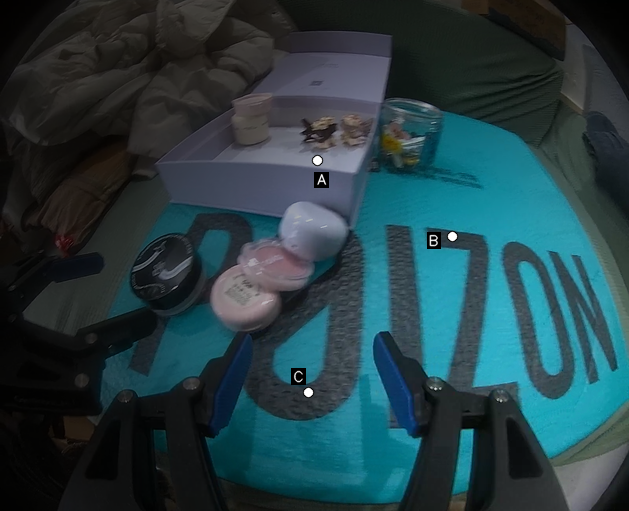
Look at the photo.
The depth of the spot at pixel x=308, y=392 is 140 mm.
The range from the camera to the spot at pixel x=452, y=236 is 205 mm.
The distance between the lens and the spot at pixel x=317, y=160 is 279 mm.
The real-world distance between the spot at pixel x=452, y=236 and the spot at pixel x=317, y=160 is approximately 182 mm.
